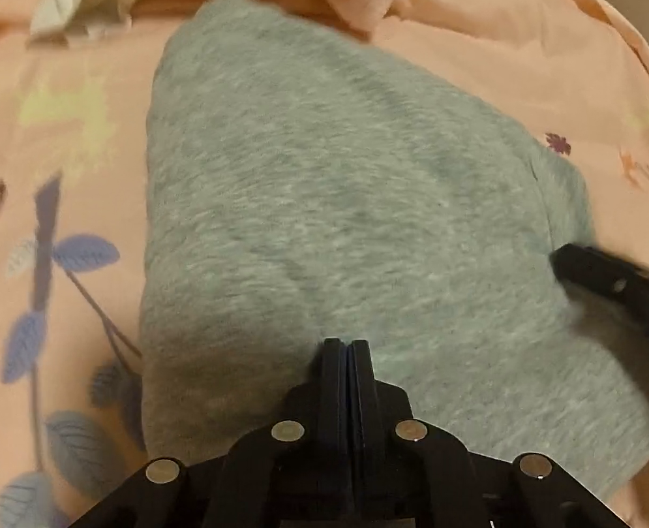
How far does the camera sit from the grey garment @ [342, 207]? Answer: 129 millimetres
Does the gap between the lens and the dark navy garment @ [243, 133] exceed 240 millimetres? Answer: I can't spot any dark navy garment.
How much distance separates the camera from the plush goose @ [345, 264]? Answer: I don't see the plush goose anywhere in the frame.
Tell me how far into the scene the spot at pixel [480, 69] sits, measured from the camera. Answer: 310 millimetres
